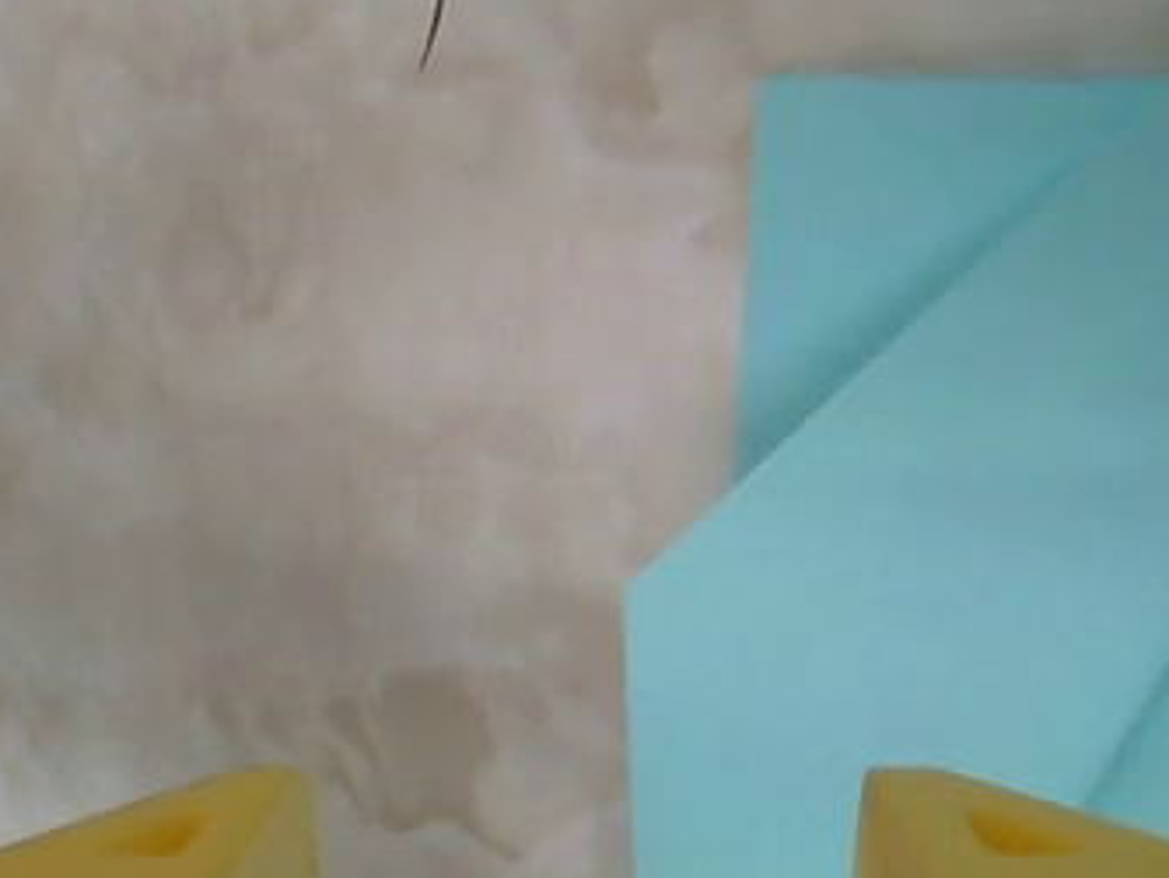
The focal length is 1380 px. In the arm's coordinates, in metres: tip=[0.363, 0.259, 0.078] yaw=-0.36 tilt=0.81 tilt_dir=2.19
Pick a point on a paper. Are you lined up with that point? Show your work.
Paper: pixel (967, 568)
Spot straight below the gripper: (1026, 624)
Gap right in the image ≈ -0.006 m
Gap up in the image ≈ 0.005 m
Image right, in the arm's axes = (cos(yaw), sin(yaw)) = (cos(-0.36), sin(-0.36)) = (0.936, -0.352)
Image up, in the arm's axes = (-sin(yaw), cos(yaw)) = (0.352, 0.936)
Move = gap right * image right + gap up * image up = -0.006 * (0.936, -0.352) + 0.005 * (0.352, 0.936) = (-0.004, 0.007) m
Goal = tip + move = (0.363, 0.259) + (-0.004, 0.007) = (0.359, 0.266) m
Length of the move = sqrt((-0.004)^2 + 0.007^2) = 0.008 m
Lined up (within 0.02 m)? 0.008 < 0.02, so yes
